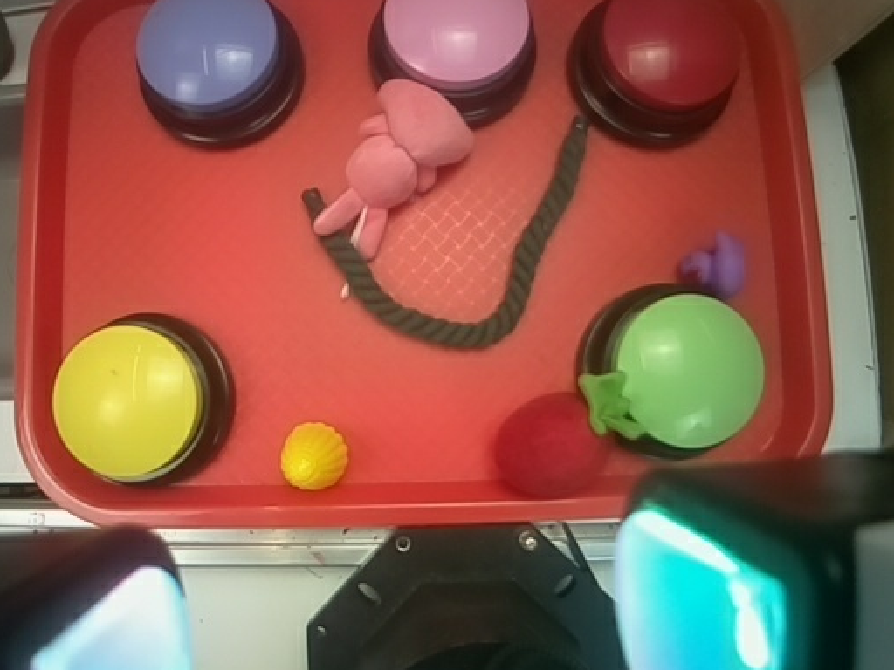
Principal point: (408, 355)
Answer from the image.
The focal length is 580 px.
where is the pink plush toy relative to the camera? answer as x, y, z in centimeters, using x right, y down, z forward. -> (-0.6, -8.9, 26.9)
